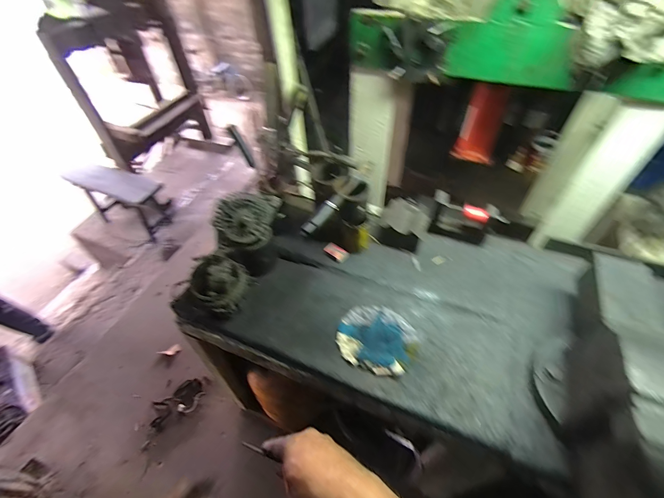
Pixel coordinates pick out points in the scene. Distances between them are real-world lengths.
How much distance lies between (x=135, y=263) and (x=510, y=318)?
2351 millimetres

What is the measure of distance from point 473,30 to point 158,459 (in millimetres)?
1828

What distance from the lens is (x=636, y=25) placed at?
1.888 ft

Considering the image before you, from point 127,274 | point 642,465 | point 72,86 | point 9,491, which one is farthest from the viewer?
point 127,274

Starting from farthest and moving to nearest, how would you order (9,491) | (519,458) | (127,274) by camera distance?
1. (127,274)
2. (9,491)
3. (519,458)

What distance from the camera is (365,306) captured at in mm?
838

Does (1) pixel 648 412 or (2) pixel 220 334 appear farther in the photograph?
(2) pixel 220 334

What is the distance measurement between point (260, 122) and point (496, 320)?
2118mm

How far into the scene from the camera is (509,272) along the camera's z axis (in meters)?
0.92

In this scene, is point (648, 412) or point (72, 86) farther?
point (72, 86)

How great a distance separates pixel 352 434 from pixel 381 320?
57.0cm

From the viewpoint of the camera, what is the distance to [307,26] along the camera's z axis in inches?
88.15

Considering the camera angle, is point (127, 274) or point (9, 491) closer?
point (9, 491)

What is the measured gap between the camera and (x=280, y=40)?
28.50 inches

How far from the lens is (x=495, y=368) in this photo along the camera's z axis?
2.406ft

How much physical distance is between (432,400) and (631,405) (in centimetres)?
34.4

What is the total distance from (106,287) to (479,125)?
2.42 metres

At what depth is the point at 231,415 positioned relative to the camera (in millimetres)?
1424

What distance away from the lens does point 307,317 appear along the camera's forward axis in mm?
838

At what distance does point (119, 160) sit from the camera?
233.9 centimetres

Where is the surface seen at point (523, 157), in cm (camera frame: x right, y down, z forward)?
(75.1, -35.7, 124.3)

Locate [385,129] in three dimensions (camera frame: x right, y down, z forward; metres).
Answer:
(0.172, -0.383, 1.019)

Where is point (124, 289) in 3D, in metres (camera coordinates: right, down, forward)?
(-1.381, 0.271, 2.114)
